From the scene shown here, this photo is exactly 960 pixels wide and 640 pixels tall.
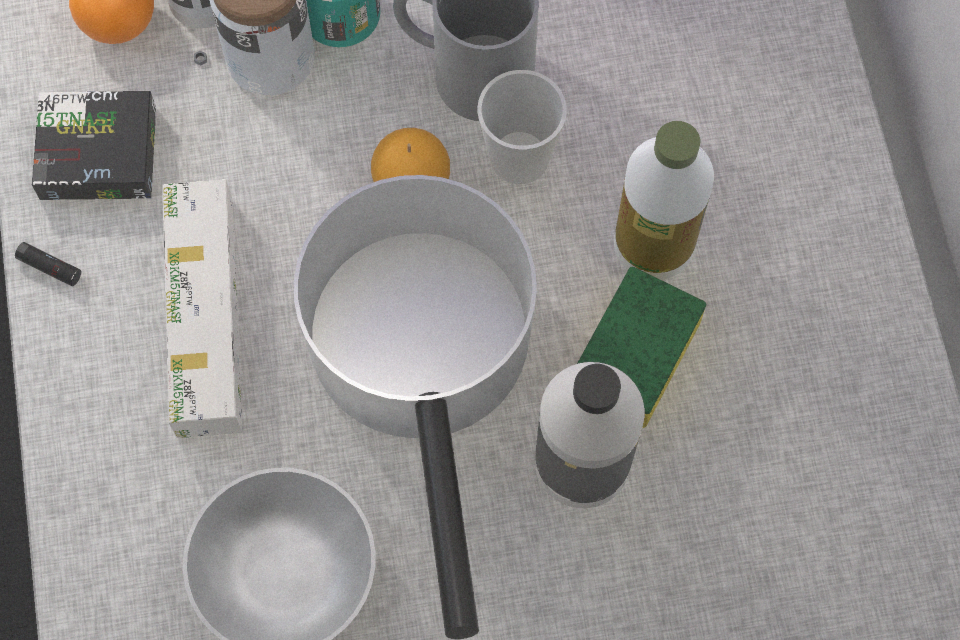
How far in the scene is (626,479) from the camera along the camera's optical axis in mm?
1303

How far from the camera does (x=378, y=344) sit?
4.417 feet

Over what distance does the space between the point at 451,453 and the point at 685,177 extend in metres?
0.246

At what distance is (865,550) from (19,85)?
0.740 m

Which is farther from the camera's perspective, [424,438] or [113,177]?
[113,177]

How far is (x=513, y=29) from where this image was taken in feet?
4.646

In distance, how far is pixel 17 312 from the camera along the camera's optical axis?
135.9cm

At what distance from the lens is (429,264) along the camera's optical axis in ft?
4.492

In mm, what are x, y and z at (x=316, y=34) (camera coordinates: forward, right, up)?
(1424, -129, 225)

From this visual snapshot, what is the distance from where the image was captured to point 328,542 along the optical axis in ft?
4.238

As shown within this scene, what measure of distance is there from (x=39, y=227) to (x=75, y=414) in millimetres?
155

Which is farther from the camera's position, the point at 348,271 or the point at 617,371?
the point at 348,271

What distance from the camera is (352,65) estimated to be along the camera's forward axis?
1434 mm

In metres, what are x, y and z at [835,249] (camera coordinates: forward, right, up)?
(1.379, 0.271, 0.054)

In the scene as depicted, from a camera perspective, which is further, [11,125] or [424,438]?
[11,125]

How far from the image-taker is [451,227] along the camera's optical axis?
1.360 m

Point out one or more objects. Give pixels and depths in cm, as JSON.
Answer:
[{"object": "bowl", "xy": [279, 558], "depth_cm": 128.8}, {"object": "bottle", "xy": [664, 201], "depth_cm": 124.9}]

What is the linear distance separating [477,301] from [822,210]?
0.276 m
